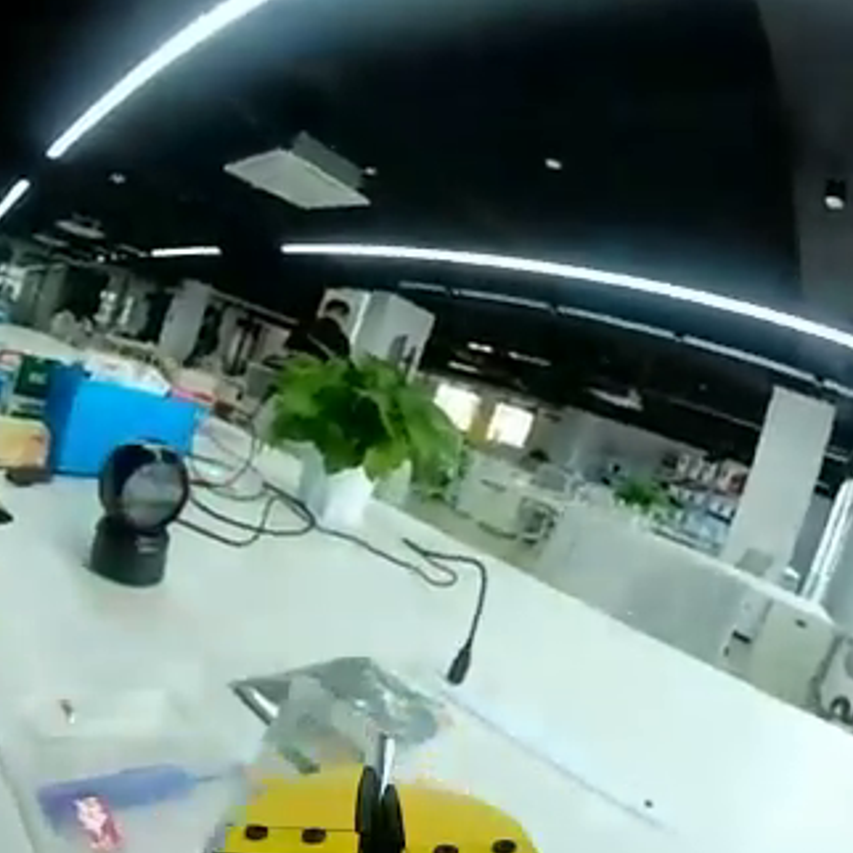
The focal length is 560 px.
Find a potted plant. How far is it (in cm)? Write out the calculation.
Pixel: (358, 414)
Edge pixels: (314, 360), (385, 475)
Size in pixels = sqrt((385 - 314)**2 + (475 - 360)**2) = 135 px
Physical size ~ 23.4 cm
Distance from the camera = focal length * physical size / size in pixels = 560 * 23.4 / 135 = 97.1 cm
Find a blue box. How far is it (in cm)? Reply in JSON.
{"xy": [94, 414], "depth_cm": 71.0}
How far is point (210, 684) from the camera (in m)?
0.392
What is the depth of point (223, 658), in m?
0.437
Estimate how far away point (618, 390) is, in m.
4.875
